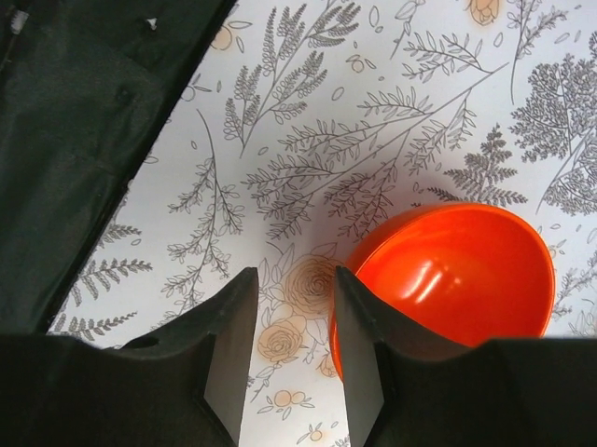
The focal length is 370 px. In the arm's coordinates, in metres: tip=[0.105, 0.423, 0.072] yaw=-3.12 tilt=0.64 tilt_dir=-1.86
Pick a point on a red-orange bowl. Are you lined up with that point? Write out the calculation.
Red-orange bowl: at (465, 269)
Going straight down, the gripper lands at: (275, 237)
Offset right in the image ≈ 0.093 m
Offset up in the image ≈ -0.013 m
Image right, in the arm's axes = (cos(yaw), sin(yaw)) = (cos(-3.12), sin(-3.12)) = (-1.000, -0.022)
Image up, in the arm's axes = (-sin(yaw), cos(yaw)) = (0.022, -1.000)
Move = offset right · image right + offset up · image up = 0.093 · (-1.000, -0.022) + (-0.013) · (0.022, -1.000) = (-0.093, 0.011) m
Target = tip + move = (0.105, 0.423) + (-0.093, 0.011) = (0.012, 0.434) m
Length of the move = √((-0.093)² + 0.011²) = 0.094 m
Lined up (within 0.02 m)? 0.094 ≥ 0.02, so no
